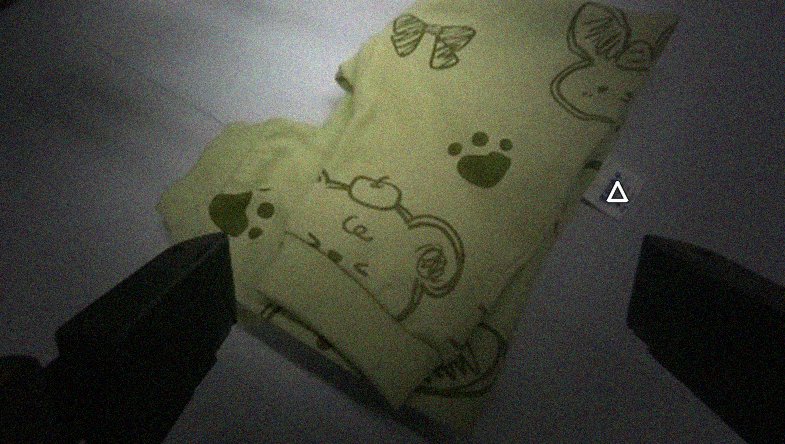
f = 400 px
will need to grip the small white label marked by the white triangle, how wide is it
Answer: About 2.1 cm.
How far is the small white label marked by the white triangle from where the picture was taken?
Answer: About 18.9 cm.
